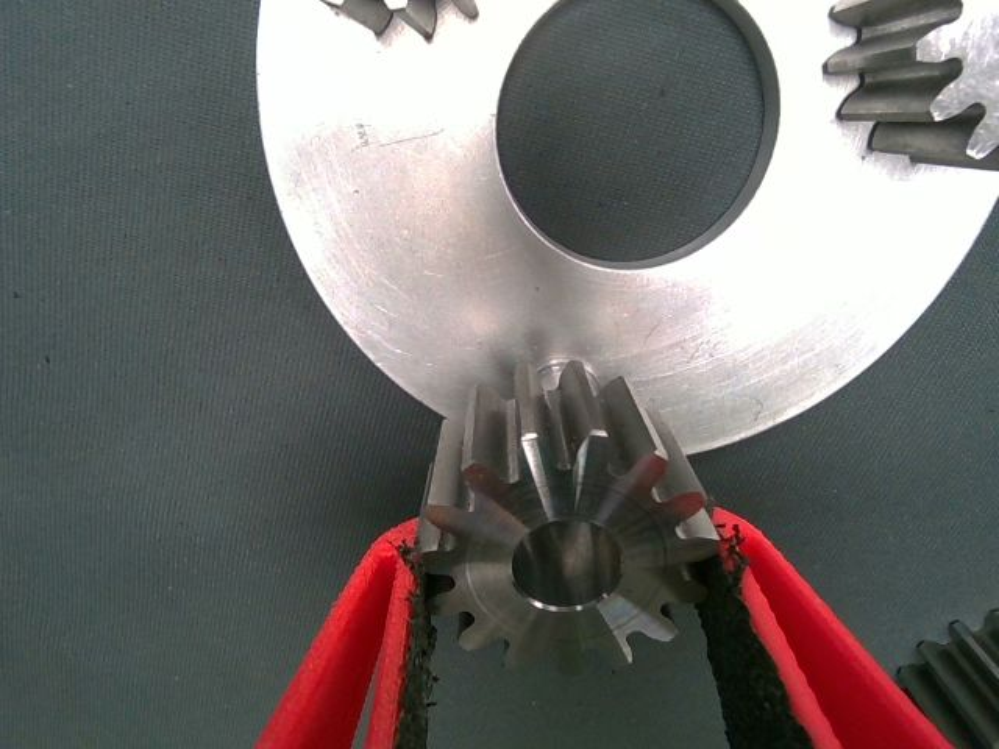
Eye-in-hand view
[request] right or left: where does the larger gear have to go to get to the round metal plate at pixel [734, 334]?
[reply] Right
[request] Estimate the width of the larger gear: is it above 2cm?
[reply] Yep
